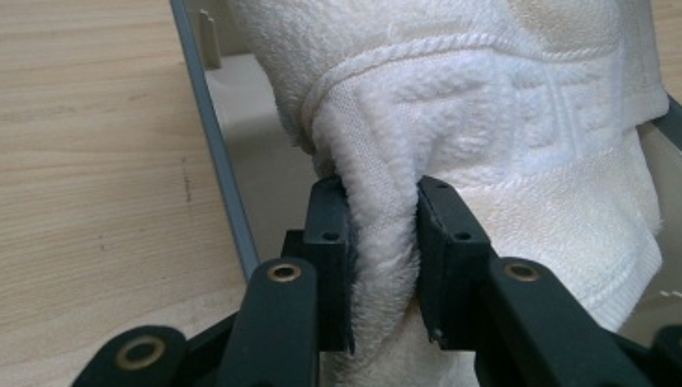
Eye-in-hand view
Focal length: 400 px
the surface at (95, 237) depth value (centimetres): 19.5
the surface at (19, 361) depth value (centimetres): 16.3
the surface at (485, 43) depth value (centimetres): 12.0
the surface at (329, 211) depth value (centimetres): 8.8
